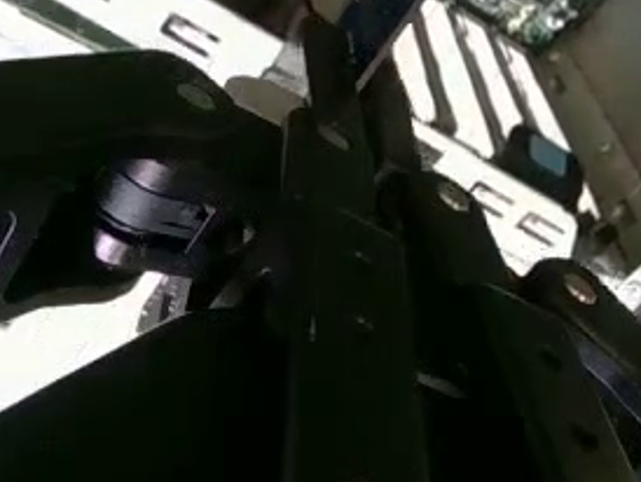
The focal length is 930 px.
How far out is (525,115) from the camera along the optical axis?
299mm

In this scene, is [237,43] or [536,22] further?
[536,22]

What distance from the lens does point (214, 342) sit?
3.33 inches

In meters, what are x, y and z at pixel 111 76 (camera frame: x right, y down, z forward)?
(-0.024, -0.019, 0.105)

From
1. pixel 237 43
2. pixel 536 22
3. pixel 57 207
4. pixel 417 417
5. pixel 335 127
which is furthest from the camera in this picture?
pixel 536 22

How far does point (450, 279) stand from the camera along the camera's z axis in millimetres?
105

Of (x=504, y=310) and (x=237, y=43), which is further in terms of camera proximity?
(x=237, y=43)

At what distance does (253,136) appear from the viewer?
0.375ft

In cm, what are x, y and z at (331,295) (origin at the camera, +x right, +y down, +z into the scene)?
(0.1, 0.5, 8.6)

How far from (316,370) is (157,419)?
13 millimetres

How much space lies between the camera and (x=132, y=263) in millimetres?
108

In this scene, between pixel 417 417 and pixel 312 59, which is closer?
pixel 417 417

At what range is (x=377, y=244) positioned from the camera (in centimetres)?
9.8

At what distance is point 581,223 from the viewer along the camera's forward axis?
0.842ft

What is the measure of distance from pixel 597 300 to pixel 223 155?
5.0 centimetres

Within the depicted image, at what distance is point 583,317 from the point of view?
113 mm

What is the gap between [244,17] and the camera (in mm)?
178

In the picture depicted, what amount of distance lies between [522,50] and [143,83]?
274mm

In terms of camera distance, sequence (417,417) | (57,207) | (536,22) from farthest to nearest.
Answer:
(536,22) > (57,207) > (417,417)

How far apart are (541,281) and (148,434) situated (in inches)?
2.37

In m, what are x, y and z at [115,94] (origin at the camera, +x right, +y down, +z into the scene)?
(-0.023, -0.016, 0.102)

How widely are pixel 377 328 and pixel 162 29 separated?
0.11 m
